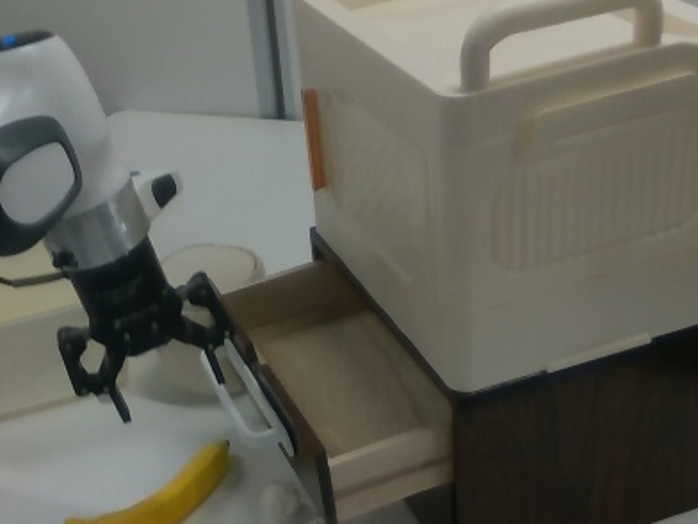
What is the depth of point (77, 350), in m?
0.929
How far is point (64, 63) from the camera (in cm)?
79.0
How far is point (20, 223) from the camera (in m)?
0.752
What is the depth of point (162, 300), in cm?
91.8
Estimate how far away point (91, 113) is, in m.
0.811
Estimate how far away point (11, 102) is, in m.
0.761
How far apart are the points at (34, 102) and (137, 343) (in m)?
0.240
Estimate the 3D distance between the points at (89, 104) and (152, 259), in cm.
14.2
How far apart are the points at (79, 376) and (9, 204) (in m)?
0.229
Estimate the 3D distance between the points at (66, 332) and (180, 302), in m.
0.102
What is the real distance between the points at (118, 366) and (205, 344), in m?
0.078
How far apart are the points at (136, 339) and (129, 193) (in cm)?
13.8
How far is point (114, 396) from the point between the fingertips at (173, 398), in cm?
5.7
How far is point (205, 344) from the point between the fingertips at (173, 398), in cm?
6.7
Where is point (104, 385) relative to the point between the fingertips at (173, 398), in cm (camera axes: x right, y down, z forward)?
-5.8, -1.2, -3.7
